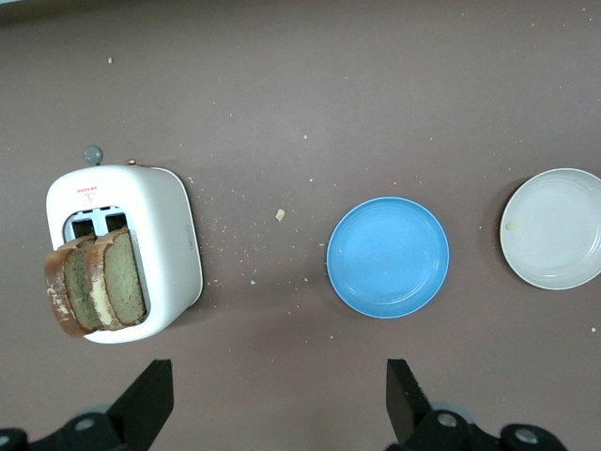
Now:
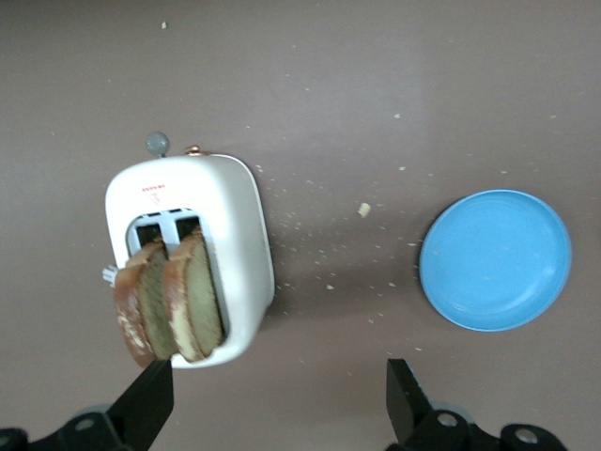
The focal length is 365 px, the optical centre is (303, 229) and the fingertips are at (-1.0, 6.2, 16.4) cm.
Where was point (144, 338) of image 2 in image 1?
[68, 306]
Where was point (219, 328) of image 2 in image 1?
[140, 306]
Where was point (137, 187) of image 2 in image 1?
[73, 188]
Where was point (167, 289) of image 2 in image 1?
[89, 266]
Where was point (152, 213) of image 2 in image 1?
[86, 210]
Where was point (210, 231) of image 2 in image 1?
[134, 225]
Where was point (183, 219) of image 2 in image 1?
[112, 215]
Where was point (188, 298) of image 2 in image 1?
[107, 273]
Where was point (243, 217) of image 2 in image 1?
[167, 216]
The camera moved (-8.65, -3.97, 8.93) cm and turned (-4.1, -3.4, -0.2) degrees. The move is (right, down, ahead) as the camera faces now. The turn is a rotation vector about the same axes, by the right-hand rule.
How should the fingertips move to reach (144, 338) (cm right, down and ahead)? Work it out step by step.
In image 1: (68, 306)
Lens distortion: small
Corrected for the turn = (68, 306) rotated by (4.1, 3.4, 0.2) degrees = (100, 276)
Disparity in y = 276 − 338 = -62 px
Pixels from centre = 276 − 229 = 47 px
Depth = (focal length × move down − pixels from centre × move ahead) / disparity = (365 × (-3.97) − 47 × 8.93) / (-62) = (-1449.05 − 419.71) / (-62) = -1868.76 / (-62) = 30.1 cm
Right of the camera ≈ -13.3 cm
Down from the camera ≈ 9.1 cm
Offset = (right, down, depth) − fingertips = (-13.3, 9.1, 30.1) − (-1.0, 6.2, 16.4) = (-12.3, 2.9, 13.7) cm
Between the fingers? no
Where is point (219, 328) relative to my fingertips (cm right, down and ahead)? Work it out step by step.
In image 1: (140, 306)
Lens distortion: small
Corrected for the turn = (140, 306) rotated by (4.1, 3.4, 0.2) degrees = (167, 277)
Disparity in x = 167 − 219 = -52 px
Pixels from centre = 167 − 303 = -136 px
Depth = (focal length × move right − pixels from centre × move ahead) / disparity = (365 × (-8.65) − (-136) × 8.93) / (-52) = (-3157.25 − (-1214.48)) / (-52) = -1942.77 / (-52) = 37.4 cm
Right of the camera = (x − centre x) × depth / focal length = (219 − 303) × 37.4 / 365 = -8.6 cm
Down from the camera = (y − centre y) × depth / focal length = (328 − 229) × 37.4 / 365 = 10.1 cm
Offset = (right, down, depth) − fingertips = (-8.6, 10.1, 37.4) − (-1.0, 6.2, 16.4) = (-7.6, 3.9, 21.0) cm
Between the fingers? no
